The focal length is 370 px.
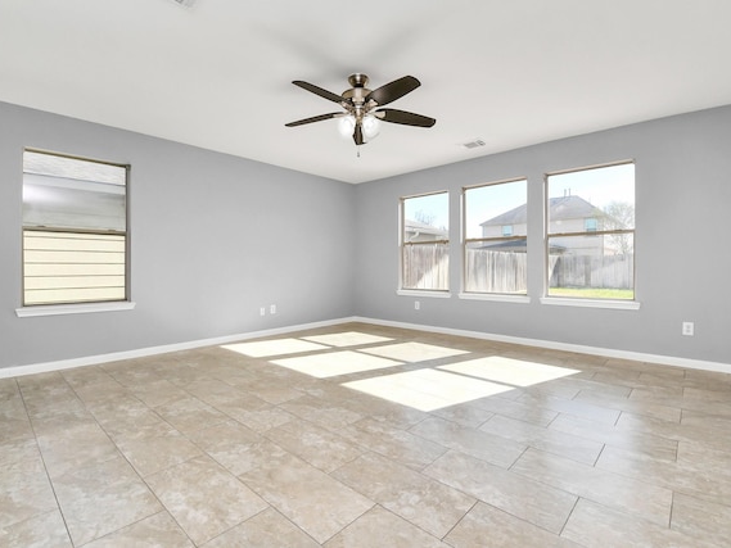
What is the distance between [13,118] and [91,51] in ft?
5.37

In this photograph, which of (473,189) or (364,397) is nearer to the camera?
(364,397)

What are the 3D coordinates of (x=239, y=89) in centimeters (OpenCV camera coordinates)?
(-111, -163, 326)

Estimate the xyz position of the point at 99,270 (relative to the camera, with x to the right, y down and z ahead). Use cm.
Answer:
(-302, -4, 417)

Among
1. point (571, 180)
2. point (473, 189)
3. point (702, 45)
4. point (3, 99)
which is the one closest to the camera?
point (702, 45)

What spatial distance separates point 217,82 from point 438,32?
1.87m

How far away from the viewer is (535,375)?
358 cm

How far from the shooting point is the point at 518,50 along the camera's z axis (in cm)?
270

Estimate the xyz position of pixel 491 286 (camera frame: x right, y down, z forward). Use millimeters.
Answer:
(1829, 189, 5412)

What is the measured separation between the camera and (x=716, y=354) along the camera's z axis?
12.3 ft

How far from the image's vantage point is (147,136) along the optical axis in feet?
14.4

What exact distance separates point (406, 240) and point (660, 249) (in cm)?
346

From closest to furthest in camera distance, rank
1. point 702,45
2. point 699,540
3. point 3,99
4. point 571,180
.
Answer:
point 699,540 → point 702,45 → point 3,99 → point 571,180

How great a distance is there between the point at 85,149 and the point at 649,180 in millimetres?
6113

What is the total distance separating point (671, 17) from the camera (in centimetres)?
234

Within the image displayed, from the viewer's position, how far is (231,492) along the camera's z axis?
1.75 m

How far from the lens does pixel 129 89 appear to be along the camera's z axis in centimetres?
324

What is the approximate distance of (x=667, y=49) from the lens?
105 inches

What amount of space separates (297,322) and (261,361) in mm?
1958

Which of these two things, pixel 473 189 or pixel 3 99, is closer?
pixel 3 99

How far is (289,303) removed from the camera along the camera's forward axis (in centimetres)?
595

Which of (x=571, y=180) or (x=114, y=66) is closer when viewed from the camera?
(x=114, y=66)

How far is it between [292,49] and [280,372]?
2.84 m
